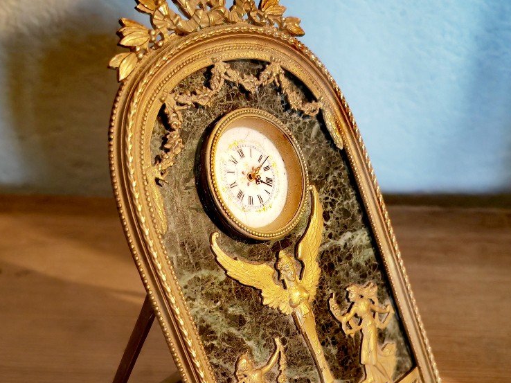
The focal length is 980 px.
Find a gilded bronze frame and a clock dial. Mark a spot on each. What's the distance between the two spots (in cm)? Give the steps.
Gilded bronze frame: at (160, 275), depth: about 29.2 cm
Clock dial: at (256, 174), depth: about 32.0 cm
Gap across the image: about 4.3 cm
Depth gap = 32.0 - 29.2 = 2.8 cm
Distance = sqrt(gap across the image^2 + depth gap^2) = sqrt(4.3^2 + 2.8^2) = 5.1 cm
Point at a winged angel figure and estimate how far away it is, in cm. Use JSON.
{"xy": [295, 298], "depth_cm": 33.0}
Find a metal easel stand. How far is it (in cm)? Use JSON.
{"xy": [127, 370], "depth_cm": 34.9}
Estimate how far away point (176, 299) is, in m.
0.295
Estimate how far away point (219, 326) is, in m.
0.309
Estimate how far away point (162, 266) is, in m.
0.292
